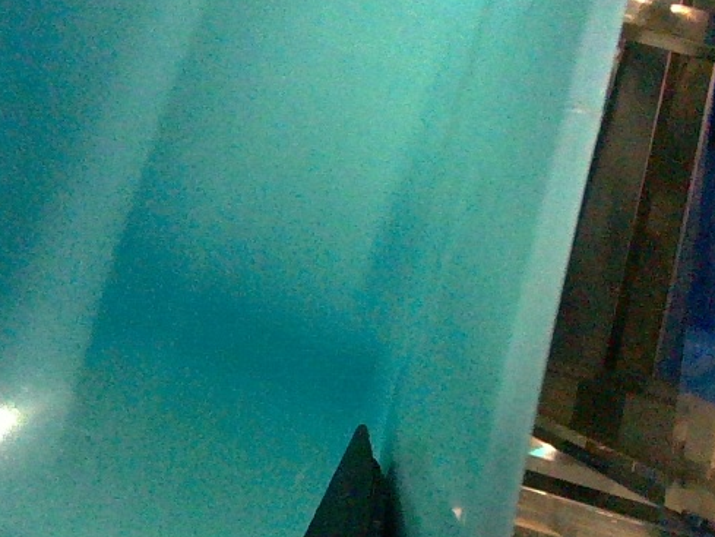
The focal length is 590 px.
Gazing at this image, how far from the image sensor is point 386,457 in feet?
0.280

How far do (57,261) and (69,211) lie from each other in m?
0.015

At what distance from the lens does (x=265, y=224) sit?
16.2 centimetres

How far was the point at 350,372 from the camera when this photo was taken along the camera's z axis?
0.502 ft

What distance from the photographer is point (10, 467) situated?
14.2 cm

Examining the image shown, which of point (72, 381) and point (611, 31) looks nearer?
point (611, 31)

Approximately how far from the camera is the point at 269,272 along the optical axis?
0.158m

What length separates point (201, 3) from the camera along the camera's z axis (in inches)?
7.15

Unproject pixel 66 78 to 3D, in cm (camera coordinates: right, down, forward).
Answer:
(-8.7, -5.7, 17.7)

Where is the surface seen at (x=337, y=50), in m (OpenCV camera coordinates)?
(-0.006, -0.063, 0.176)

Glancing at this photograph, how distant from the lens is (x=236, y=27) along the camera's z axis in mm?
181

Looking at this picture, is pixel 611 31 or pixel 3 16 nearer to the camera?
pixel 611 31

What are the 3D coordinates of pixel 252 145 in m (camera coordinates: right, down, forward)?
(-0.030, -0.035, 0.169)

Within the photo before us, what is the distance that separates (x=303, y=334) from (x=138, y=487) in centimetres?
5.7

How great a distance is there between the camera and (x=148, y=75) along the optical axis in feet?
0.585

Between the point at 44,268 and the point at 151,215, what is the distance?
3.4 centimetres

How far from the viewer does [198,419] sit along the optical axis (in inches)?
5.81

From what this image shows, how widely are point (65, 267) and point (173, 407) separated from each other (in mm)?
53

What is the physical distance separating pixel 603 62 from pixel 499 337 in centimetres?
3.3

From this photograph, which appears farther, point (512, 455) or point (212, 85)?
point (212, 85)

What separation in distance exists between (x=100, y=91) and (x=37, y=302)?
65mm
